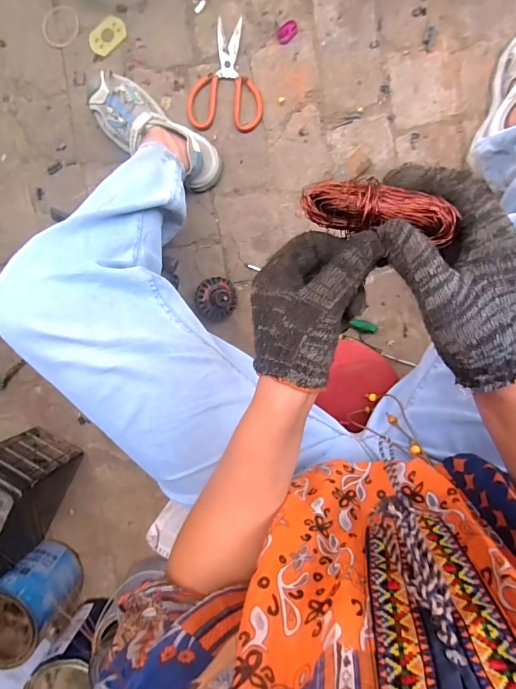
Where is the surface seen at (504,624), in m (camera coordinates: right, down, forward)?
(0.135, 0.153, 0.216)

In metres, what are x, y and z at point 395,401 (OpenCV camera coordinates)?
(0.174, 0.073, 0.501)

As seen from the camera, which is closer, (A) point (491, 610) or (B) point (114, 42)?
(A) point (491, 610)

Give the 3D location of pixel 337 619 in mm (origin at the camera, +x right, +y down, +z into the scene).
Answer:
(45, 157, 225)

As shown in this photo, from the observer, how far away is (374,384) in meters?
0.546

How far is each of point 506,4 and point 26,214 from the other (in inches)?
37.17

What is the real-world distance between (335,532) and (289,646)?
111mm

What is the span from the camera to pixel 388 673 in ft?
0.650

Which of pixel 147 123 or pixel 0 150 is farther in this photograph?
pixel 0 150

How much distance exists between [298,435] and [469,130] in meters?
0.704

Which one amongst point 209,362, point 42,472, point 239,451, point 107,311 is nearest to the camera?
point 239,451

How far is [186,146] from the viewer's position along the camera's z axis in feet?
2.167

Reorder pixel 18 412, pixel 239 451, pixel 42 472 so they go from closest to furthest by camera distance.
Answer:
pixel 239 451, pixel 42 472, pixel 18 412

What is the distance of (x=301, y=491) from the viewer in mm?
364

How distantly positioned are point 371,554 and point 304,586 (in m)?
0.063

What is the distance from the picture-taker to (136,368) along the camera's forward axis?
1.296 ft

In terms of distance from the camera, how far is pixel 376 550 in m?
0.299

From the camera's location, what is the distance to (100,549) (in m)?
0.860

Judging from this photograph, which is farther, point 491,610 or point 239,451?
point 239,451

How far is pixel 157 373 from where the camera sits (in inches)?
15.95

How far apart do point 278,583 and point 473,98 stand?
82.9 centimetres

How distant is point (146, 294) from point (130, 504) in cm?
58.9

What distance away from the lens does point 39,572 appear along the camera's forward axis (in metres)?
0.761
